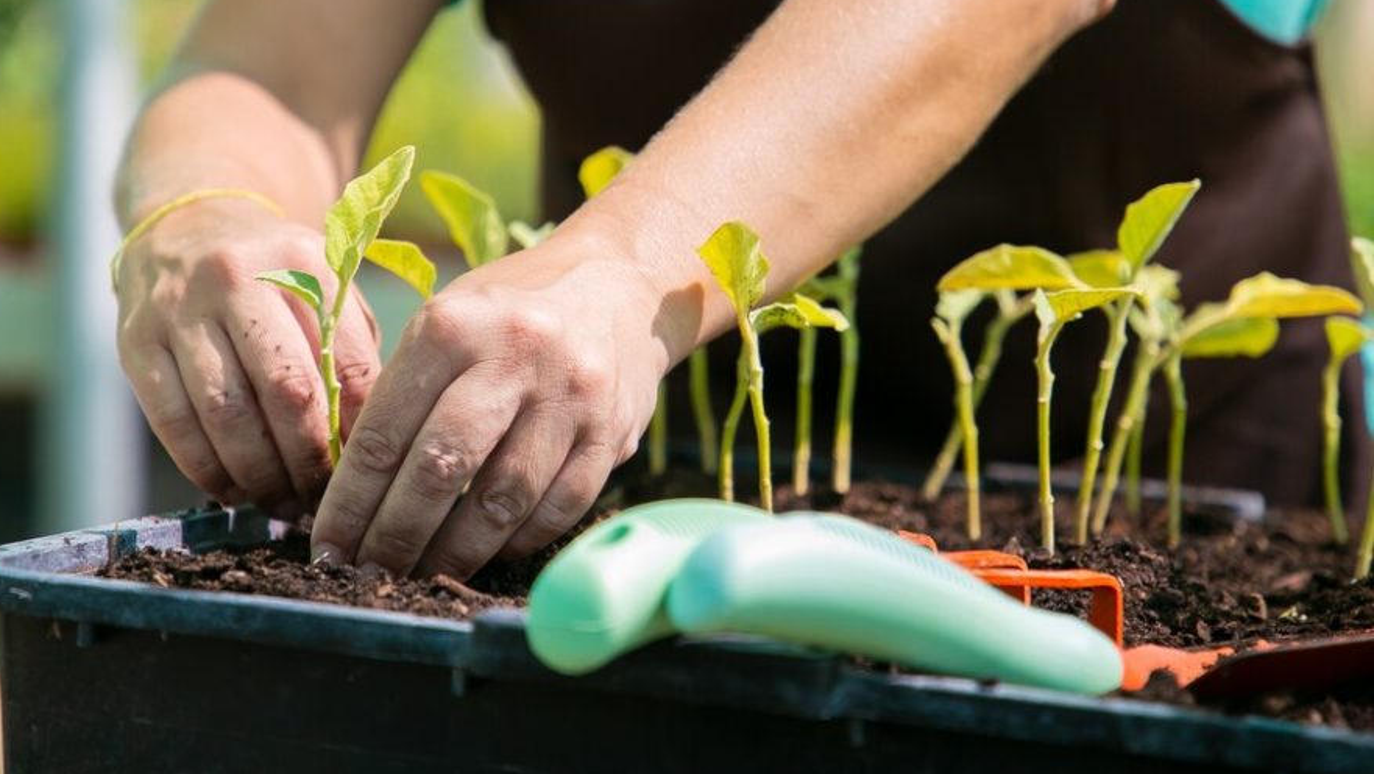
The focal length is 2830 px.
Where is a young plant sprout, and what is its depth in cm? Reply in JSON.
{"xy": [1123, 272], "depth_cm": 130.9}
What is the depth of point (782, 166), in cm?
123.9
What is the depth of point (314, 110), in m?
1.605
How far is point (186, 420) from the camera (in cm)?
133.1
